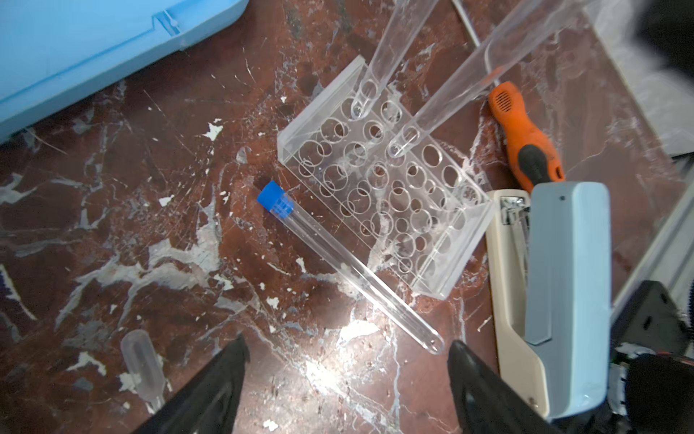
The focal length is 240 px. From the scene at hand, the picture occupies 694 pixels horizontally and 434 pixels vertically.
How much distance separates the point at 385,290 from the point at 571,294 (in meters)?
0.11

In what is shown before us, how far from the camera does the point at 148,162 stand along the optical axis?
14.8cm

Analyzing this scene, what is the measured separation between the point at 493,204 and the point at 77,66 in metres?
0.26

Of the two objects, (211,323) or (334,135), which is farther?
(334,135)

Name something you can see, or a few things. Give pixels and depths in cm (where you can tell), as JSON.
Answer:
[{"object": "clear perforated tube rack", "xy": [387, 195]}, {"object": "orange-handled screwdriver", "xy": [526, 138], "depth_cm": 20.0}, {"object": "long clear tube", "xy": [349, 268]}, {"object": "pale blue stapler", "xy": [563, 281], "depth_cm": 15.2}, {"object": "marble table", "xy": [112, 225], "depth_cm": 14.0}]

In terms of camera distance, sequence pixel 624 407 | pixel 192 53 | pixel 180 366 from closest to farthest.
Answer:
1. pixel 180 366
2. pixel 192 53
3. pixel 624 407

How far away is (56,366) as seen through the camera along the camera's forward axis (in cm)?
12.6

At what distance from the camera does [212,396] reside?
73 mm

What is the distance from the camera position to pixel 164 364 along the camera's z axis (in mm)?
138

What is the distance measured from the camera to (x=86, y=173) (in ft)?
0.46

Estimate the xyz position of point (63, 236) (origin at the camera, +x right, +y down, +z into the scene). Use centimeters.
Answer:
(-15.5, 1.0, 13.3)

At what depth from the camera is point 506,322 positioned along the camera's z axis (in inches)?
7.36

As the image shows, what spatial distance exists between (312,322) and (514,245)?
0.547 feet

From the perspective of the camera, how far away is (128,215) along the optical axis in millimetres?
142

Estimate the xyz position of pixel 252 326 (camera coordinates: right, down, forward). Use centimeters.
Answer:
(-5.8, 6.4, 15.2)

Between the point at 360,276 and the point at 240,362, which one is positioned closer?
the point at 240,362

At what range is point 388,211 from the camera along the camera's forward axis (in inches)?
7.21
